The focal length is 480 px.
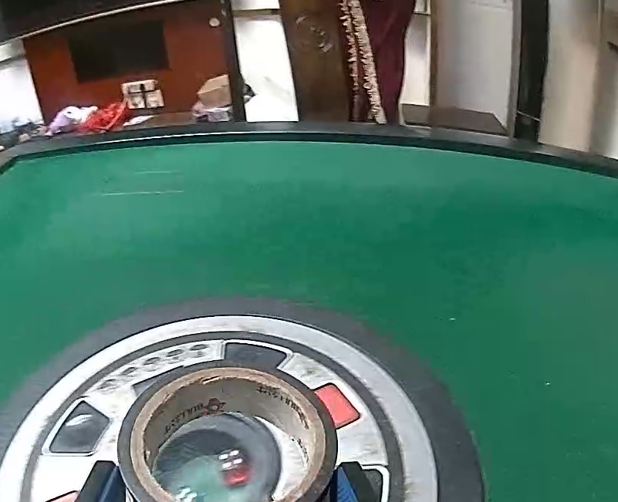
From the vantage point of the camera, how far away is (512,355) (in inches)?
9.15

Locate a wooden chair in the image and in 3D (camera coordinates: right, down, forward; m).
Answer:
(319, 34), at (0.040, -0.497, 1.009)

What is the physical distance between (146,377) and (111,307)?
71 mm

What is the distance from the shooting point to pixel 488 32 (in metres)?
1.781

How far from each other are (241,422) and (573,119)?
1832mm

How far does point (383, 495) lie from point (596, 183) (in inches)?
16.90

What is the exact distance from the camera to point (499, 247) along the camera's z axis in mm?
322

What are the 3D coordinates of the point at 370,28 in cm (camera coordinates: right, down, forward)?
(15.7, -51.4, 100.8)

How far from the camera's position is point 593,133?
1.578 m

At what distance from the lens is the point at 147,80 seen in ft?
6.933

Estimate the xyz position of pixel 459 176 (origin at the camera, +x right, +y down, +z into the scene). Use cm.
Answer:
(14.0, -7.2, 42.5)

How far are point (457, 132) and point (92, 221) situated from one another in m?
0.401

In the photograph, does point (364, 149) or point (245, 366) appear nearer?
point (245, 366)

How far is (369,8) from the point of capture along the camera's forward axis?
0.984m

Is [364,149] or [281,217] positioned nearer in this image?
[281,217]

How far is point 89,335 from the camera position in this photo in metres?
0.245

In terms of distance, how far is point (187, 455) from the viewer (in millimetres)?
179

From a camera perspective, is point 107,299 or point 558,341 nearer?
point 558,341
